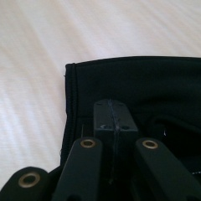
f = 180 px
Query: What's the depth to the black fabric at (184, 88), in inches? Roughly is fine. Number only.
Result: 4
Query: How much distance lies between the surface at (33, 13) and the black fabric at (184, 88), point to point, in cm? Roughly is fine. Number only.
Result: 14
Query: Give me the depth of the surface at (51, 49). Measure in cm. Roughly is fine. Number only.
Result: 14
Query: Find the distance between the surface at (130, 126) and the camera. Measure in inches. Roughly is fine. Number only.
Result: 3
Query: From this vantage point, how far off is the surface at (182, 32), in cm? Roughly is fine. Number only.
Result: 14
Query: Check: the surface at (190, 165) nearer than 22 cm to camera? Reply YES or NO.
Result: YES
